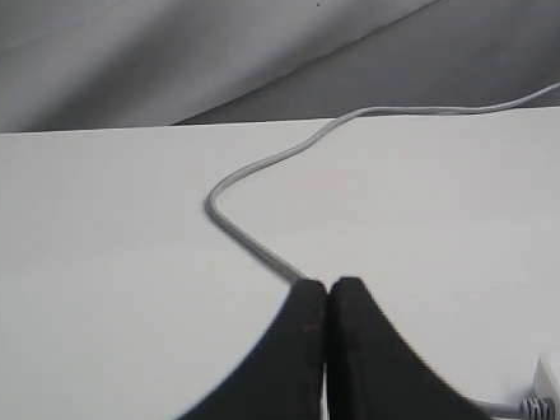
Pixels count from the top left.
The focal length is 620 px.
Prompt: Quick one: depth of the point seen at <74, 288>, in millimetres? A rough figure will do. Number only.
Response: 454

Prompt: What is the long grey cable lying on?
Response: The white surface

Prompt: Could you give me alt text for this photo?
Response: A grey cable curves across a plain white surface, with dark gripper fingers at the bottom.

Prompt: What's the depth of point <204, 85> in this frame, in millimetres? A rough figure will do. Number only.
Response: 915

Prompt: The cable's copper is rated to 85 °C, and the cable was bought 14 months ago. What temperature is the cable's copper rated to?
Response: The cable's copper is rated to 85 °C.

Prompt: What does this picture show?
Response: A close view of a pale tabletop-like surface with a cable running over it, dark gripper tips in the foreground, and part of a white object at the lower right edge.

